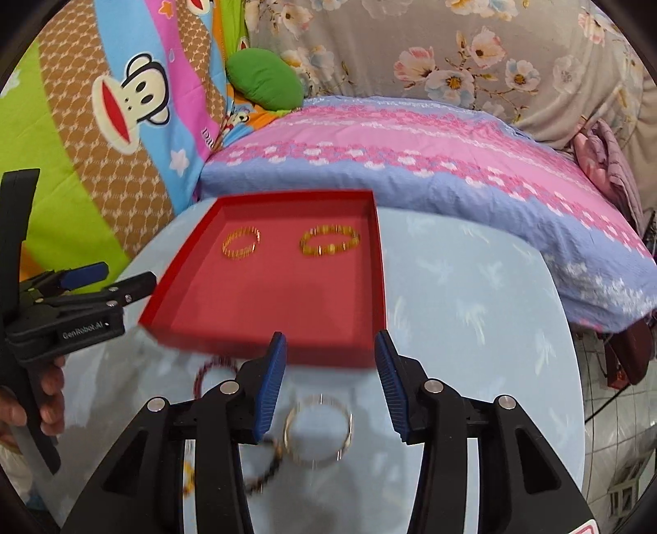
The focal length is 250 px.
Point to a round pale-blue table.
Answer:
(472, 308)

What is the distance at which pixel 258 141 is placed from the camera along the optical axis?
583mm

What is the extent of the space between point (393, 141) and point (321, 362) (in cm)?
53.6

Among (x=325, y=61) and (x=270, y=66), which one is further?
(x=325, y=61)

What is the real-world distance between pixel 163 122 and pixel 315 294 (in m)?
0.460

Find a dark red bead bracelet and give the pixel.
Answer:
(214,364)

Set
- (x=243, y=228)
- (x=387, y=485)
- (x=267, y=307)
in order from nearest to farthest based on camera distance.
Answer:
1. (x=387, y=485)
2. (x=267, y=307)
3. (x=243, y=228)

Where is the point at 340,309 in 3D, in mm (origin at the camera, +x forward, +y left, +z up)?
(264, -11, -34)

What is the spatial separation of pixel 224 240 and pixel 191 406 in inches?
12.51

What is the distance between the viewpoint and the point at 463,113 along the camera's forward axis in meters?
0.769

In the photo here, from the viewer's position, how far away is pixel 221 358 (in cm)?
22.7

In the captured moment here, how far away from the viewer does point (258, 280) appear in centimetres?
30.0

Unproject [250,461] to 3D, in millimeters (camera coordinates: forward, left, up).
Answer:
(162, 65, -153)

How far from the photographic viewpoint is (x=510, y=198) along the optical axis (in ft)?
1.187

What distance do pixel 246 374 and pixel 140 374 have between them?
23.4 centimetres

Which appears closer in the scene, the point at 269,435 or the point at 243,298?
the point at 269,435

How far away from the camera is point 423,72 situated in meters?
0.750

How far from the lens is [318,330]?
249 mm

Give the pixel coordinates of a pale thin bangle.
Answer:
[349,423]

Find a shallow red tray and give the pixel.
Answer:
[377, 268]

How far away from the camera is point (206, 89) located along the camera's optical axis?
1.528 ft
